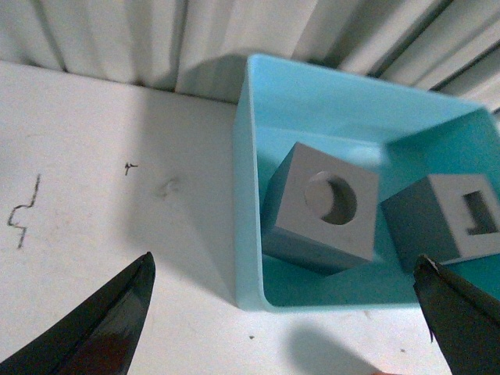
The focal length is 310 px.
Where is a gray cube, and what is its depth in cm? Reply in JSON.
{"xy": [318, 215], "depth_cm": 27.0}
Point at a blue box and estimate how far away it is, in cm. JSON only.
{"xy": [403, 133], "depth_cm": 42.3}
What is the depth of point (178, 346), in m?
0.27
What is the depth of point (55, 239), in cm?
28.0
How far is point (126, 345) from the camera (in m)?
0.08
